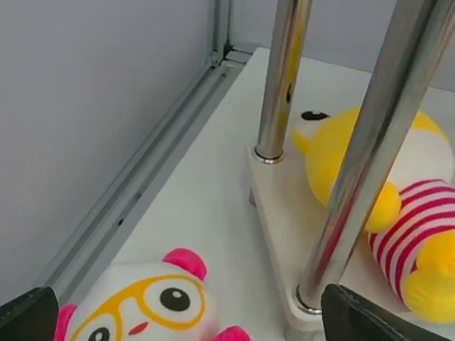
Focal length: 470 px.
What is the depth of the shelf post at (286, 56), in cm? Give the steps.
Physical size ≈ 2.4 cm
Edges: (270, 53), (300, 59)
Apparent size = √((300 - 270)² + (59 - 53)²) = 31 px
Distance from the camera = focal length · physical size / apparent size = 470 · 2.4 / 31 = 36.4 cm
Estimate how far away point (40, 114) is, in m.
0.403
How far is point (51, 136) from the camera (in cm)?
42.8
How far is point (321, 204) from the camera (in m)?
0.397
